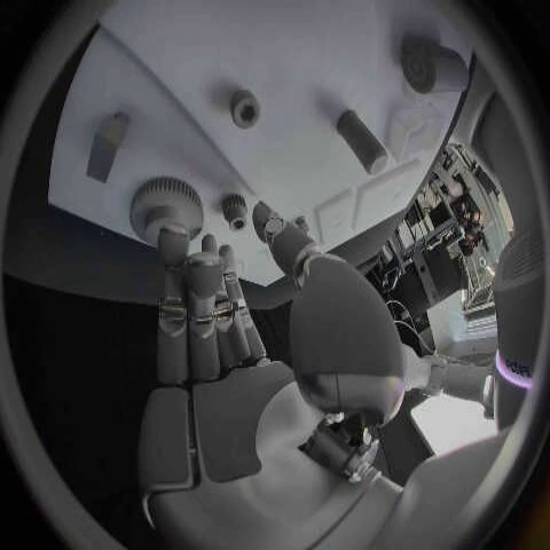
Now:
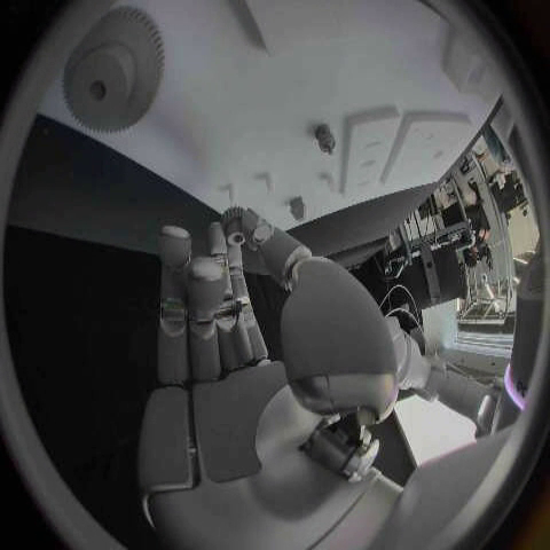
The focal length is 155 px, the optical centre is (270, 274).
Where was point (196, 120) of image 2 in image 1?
[220, 233]
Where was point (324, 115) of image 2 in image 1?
[300, 211]
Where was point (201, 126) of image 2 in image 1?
[223, 235]
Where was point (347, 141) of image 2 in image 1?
[318, 219]
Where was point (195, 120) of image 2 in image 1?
[219, 233]
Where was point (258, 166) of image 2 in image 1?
[259, 247]
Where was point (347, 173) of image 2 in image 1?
[323, 234]
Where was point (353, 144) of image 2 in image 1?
[323, 220]
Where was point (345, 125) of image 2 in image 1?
[315, 211]
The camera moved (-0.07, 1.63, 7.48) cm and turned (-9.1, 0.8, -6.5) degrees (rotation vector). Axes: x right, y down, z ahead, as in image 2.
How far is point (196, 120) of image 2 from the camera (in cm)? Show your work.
In image 1: (220, 233)
Lens distortion: too large to triangulate
Depth ~ 7.9 cm
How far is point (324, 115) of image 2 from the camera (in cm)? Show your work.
In image 1: (300, 211)
Lens distortion: too large to triangulate
Depth ~ 9.2 cm
